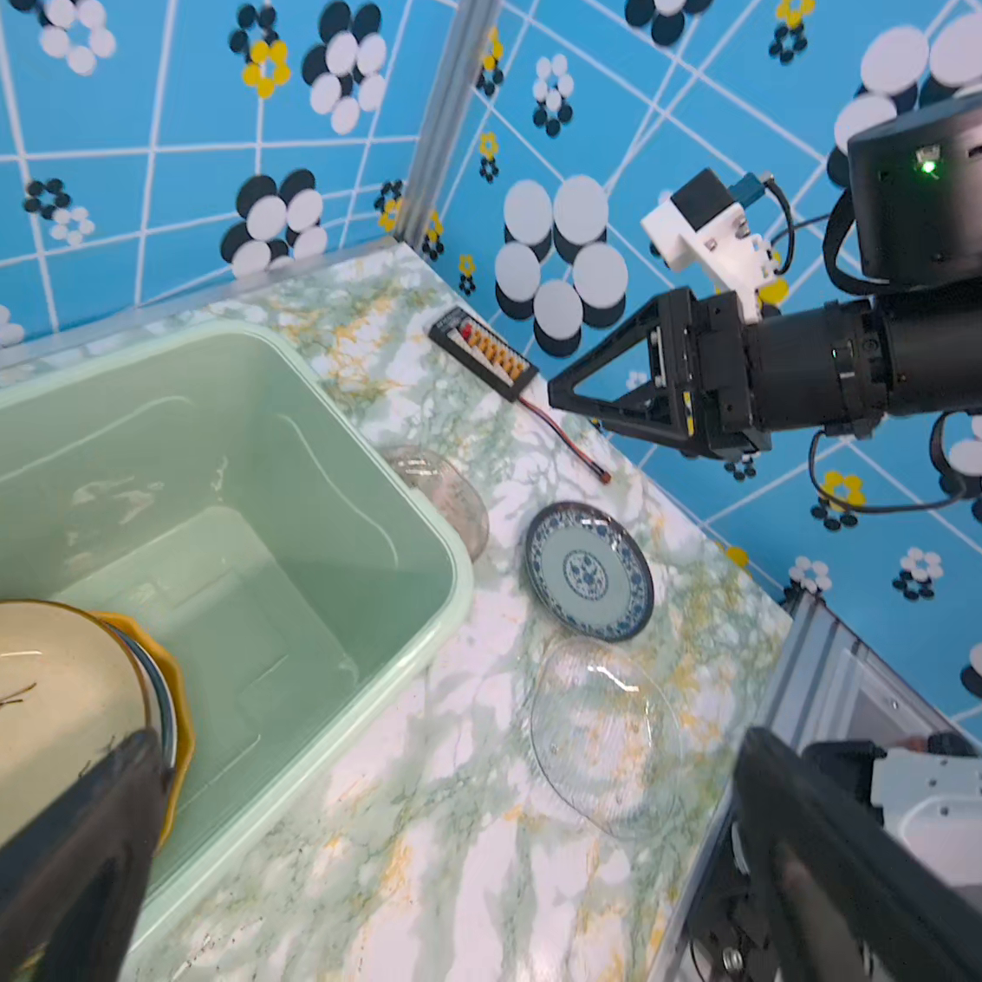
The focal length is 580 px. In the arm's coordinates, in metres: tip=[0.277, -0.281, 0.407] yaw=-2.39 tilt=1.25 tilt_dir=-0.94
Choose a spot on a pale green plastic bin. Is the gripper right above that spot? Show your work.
Pale green plastic bin: pixel (165, 485)
Going straight down, the gripper lands at: (230, 953)
Gap right in the image ≈ -0.118 m
Gap up in the image ≈ 0.258 m
Image right, in the arm's axes = (cos(yaw), sin(yaw)) = (cos(-2.39), sin(-2.39)) = (-0.731, -0.683)
Image up, in the arm's axes = (-sin(yaw), cos(yaw)) = (0.683, -0.731)
Move = gap right × image right + gap up × image up = -0.118 × (-0.731, -0.683) + 0.258 × (0.683, -0.731) = (0.262, -0.108) m
Goal = tip + move = (0.277, -0.281) + (0.262, -0.108) = (0.539, -0.389) m
Length of the move = √(0.262² + (-0.108)²) = 0.283 m
Lined up (within 0.02 m)? 0.283 ≥ 0.02, so no
